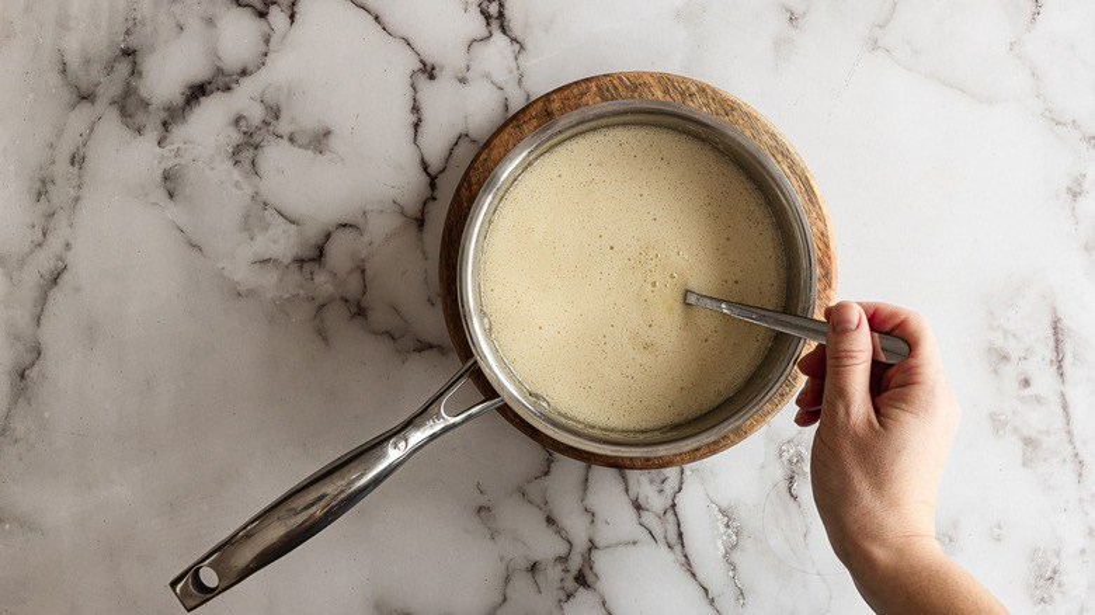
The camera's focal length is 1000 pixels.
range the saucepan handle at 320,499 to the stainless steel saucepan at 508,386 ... 0.11 meters
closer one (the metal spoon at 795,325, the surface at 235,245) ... the metal spoon at 795,325
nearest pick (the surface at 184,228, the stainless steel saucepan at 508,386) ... the stainless steel saucepan at 508,386
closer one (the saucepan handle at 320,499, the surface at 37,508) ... the saucepan handle at 320,499
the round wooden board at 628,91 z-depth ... 0.56 meters
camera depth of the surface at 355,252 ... 0.61 meters
